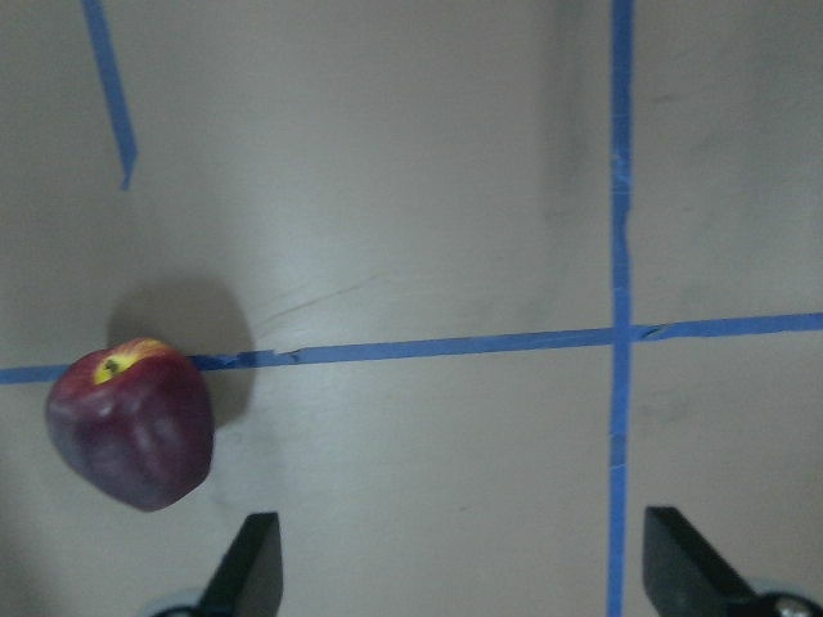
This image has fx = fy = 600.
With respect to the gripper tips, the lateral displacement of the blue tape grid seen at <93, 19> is 16cm left.
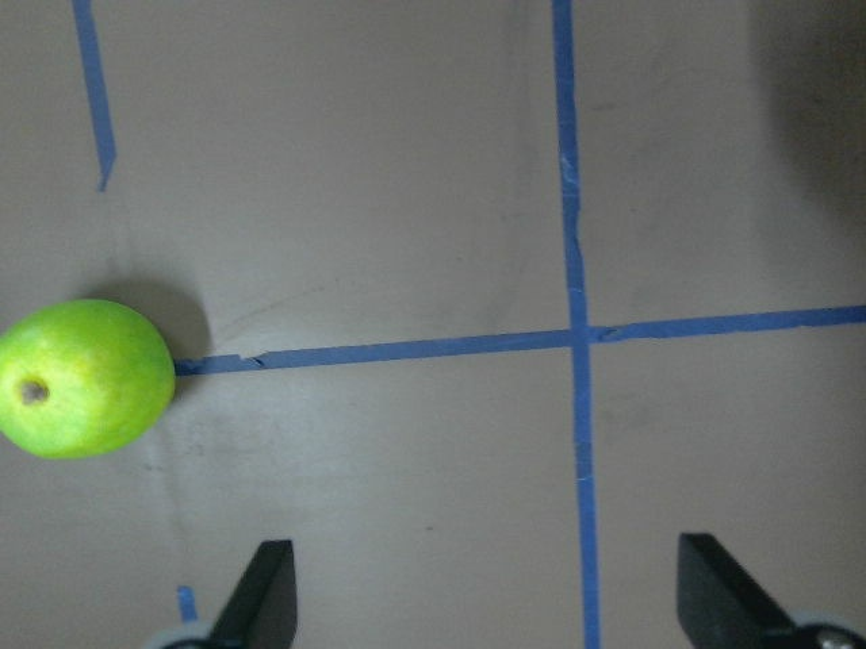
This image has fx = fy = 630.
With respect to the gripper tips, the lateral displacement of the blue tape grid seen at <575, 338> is 6cm right.
